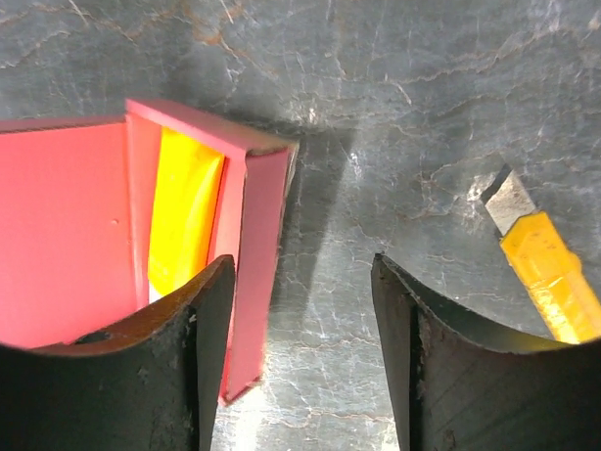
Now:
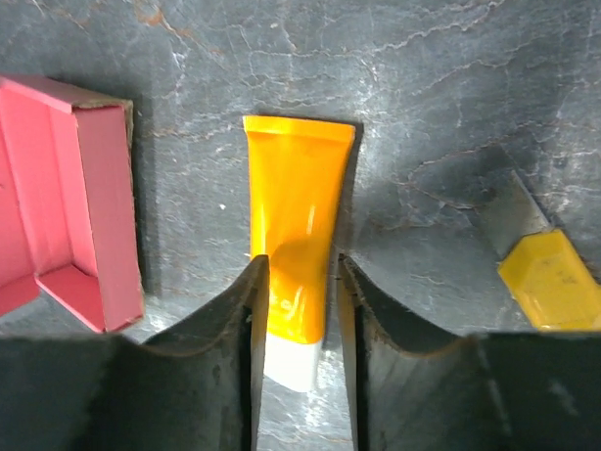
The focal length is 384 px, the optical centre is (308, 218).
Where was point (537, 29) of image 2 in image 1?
[527, 76]
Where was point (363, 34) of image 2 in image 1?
[402, 68]
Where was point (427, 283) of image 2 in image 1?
[440, 261]
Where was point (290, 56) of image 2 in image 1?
[339, 79]
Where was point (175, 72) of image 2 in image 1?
[227, 85]
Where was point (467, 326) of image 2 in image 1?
[471, 294]
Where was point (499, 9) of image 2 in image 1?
[502, 60]
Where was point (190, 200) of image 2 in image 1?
hidden
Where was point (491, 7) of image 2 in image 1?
[497, 59]
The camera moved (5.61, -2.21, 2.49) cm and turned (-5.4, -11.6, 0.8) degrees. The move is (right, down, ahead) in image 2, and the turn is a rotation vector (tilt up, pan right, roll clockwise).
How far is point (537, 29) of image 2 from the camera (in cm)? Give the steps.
In image 1: (527, 76)
Lens distortion: small
With the camera's turn undone = (527, 76) rotated by (5.4, 11.6, -0.8) degrees = (657, 2)
Disparity in x = 657 - 537 = 120 px
Pixels from centre = 657 - 308 = 349 px
Depth = (focal length * move right - pixels from centre * move ahead) / disparity = (384 * 5.61 - 349 * 2.49) / 120 = (2154.24 - 869.01) / 120 = 1285.23 / 120 = 10.7 cm
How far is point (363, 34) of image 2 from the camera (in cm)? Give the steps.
In image 1: (402, 68)
Lens distortion: small
With the camera's turn undone = (402, 68) rotated by (5.4, 11.6, -0.8) degrees = (494, 9)
Disparity in x = 494 - 363 = 131 px
Pixels from centre = 494 - 308 = 186 px
Depth = (focal length * move right - pixels from centre * move ahead) / disparity = (384 * 5.61 - 186 * 2.49) / 131 = (2154.24 - 463.14) / 131 = 1691.1 / 131 = 12.9 cm
